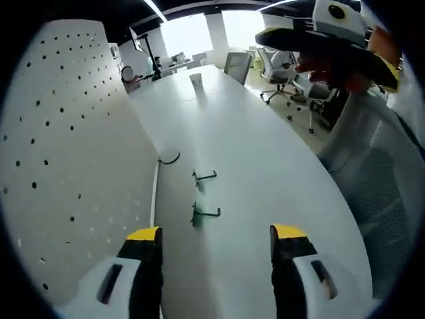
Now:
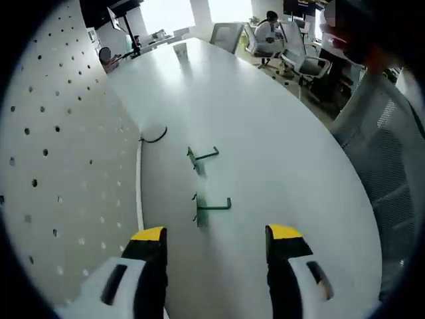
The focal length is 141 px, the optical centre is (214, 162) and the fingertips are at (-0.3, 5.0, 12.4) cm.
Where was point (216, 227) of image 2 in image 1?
[207, 230]
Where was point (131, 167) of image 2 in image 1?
[149, 184]
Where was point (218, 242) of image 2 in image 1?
[208, 243]
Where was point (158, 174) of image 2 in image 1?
[170, 191]
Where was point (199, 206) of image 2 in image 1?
[196, 211]
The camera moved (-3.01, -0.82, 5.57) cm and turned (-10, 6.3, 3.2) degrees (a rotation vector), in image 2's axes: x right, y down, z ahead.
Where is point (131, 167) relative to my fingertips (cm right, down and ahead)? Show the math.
Same point in image 1: (149, 184)
Lens distortion: too large to triangulate
Depth by eye ≈ 18.6 cm
Right of the camera ≈ -12.7 cm
Down from the camera ≈ 0.8 cm
From the fingertips = (right, down, depth) - fingertips = (-12.7, 0.8, 18.6) - (-0.3, 5.0, 12.4) = (-12.4, -4.2, 6.2) cm
If I closed now, would that point be between the fingertips? no
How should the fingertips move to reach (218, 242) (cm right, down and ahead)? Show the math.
Same point in image 1: (208, 243)
Lens distortion: too large to triangulate
Depth by eye ≈ 14.4 cm
Right of the camera ≈ 0.4 cm
Down from the camera ≈ 9.2 cm
From the fingertips = (right, down, depth) - fingertips = (0.4, 9.2, 14.4) - (-0.3, 5.0, 12.4) = (0.7, 4.2, 2.0) cm
If I closed now, would that point be between the fingertips? no
